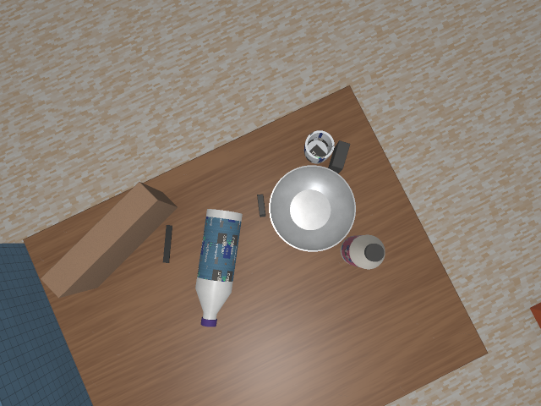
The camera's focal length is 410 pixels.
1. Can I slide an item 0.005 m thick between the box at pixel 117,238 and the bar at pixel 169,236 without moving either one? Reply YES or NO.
YES
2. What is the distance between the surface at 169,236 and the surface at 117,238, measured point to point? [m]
0.156
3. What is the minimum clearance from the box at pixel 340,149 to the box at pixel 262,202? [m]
0.142
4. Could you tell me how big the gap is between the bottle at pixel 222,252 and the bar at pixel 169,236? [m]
0.071
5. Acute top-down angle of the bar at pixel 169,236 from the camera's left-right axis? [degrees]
86
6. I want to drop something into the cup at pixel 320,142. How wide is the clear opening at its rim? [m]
0.048
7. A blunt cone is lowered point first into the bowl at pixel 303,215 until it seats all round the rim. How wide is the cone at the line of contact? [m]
0.164
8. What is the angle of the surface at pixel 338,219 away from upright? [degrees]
58
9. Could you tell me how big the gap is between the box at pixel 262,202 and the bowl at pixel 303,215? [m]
0.008
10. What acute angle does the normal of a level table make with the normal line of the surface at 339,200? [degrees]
33
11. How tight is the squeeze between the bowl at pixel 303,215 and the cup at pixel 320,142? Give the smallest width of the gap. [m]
0.011
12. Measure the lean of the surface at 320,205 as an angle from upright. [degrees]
90
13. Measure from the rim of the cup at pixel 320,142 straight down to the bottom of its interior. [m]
0.053
